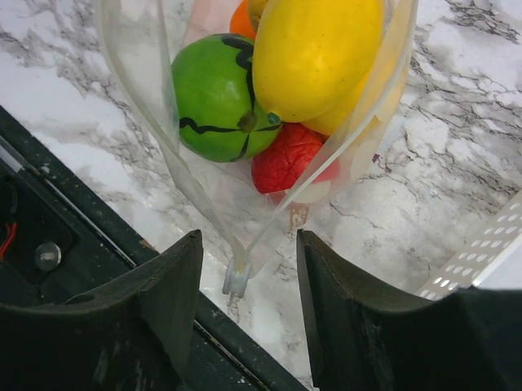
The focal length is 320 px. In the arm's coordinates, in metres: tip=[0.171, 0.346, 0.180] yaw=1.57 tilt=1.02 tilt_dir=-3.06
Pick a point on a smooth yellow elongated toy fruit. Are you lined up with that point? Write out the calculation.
Smooth yellow elongated toy fruit: pixel (316, 46)
Spot straight below the gripper: (282, 242)
Gap right in the picture ~ 0.033 m
Gap up in the picture ~ 0.081 m
Picture right, in the arm's axes = (cos(yaw), sin(yaw)) = (cos(1.57), sin(1.57)) = (0.001, 1.000)
Picture up, in the arm's axes = (-sin(yaw), cos(yaw)) = (-1.000, 0.001)
Move = gap right * picture right + gap up * picture up = 0.033 * (0.001, 1.000) + 0.081 * (-1.000, 0.001) = (-0.081, 0.033) m
Goal = tip + move = (0.171, 0.346) + (-0.081, 0.033) = (0.090, 0.379) m
Length of the move = sqrt((-0.081)**2 + 0.033**2) = 0.087 m
Lined up (within 0.02 m)? 0.087 >= 0.02, so no
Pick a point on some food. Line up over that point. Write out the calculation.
Food: pixel (225, 126)
Spot straight below the gripper: (282, 242)
Gap right in the picture ~ -0.018 m
Gap up in the picture ~ 0.065 m
Picture right, in the arm's axes = (cos(yaw), sin(yaw)) = (cos(1.57), sin(1.57)) = (0.001, 1.000)
Picture up, in the arm's axes = (-sin(yaw), cos(yaw)) = (-1.000, 0.001)
Move = gap right * picture right + gap up * picture up = -0.018 * (0.001, 1.000) + 0.065 * (-1.000, 0.001) = (-0.065, -0.018) m
Goal = tip + move = (0.171, 0.346) + (-0.065, -0.018) = (0.106, 0.328) m
Length of the move = sqrt((-0.065)**2 + (-0.018)**2) = 0.067 m
Lined up before the move (within 0.02 m)? 0.067 >= 0.02, so no
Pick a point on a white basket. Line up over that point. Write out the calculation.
White basket: pixel (488, 262)
Spot straight below the gripper: (282, 242)
Gap right in the picture ~ 0.149 m
Gap up in the picture ~ -0.017 m
Picture right, in the arm's axes = (cos(yaw), sin(yaw)) = (cos(1.57), sin(1.57)) = (0.001, 1.000)
Picture up, in the arm's axes = (-sin(yaw), cos(yaw)) = (-1.000, 0.001)
Move = gap right * picture right + gap up * picture up = 0.149 * (0.001, 1.000) + (-0.017) * (-1.000, 0.001) = (0.017, 0.149) m
Goal = tip + move = (0.171, 0.346) + (0.017, 0.149) = (0.188, 0.495) m
Length of the move = sqrt(0.017**2 + 0.149**2) = 0.150 m
Lined up before the move (within 0.02 m)? 0.150 >= 0.02, so no
